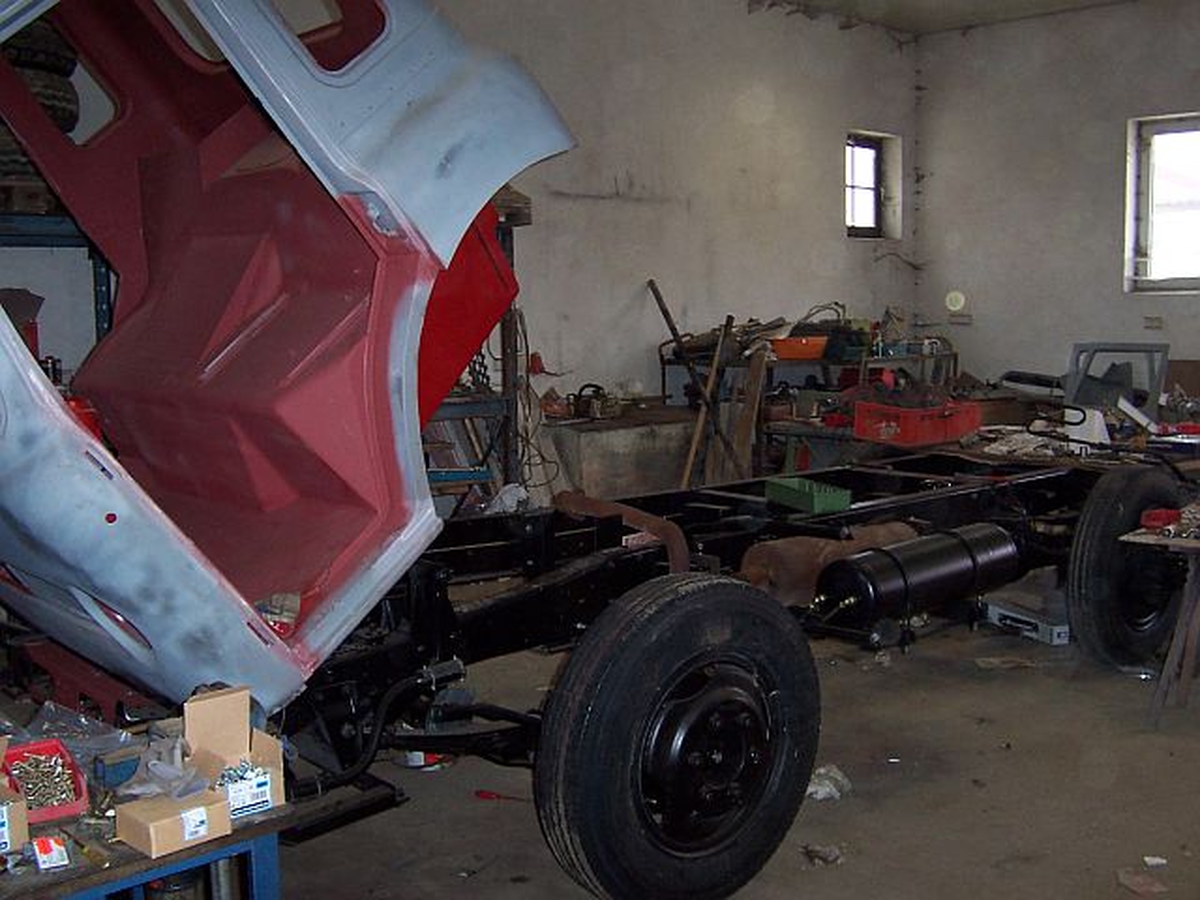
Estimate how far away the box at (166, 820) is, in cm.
184.0
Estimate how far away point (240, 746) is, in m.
1.900
